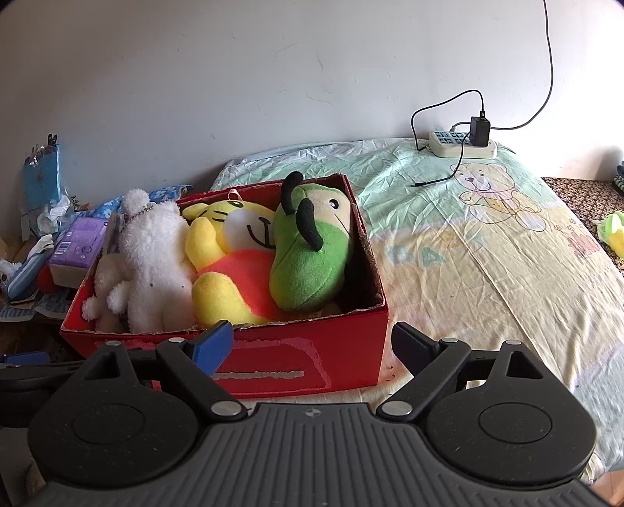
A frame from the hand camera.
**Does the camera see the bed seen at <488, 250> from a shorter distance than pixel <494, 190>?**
Yes.

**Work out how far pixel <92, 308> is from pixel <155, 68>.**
~62 centimetres.

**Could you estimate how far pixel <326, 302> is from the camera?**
~21 centimetres.

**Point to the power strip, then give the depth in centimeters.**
<448, 149>, 58 centimetres

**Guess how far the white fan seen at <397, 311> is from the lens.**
No white fan in this image.

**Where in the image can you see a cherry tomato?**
Not in this picture.

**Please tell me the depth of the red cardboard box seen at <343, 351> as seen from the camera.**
~21 centimetres.

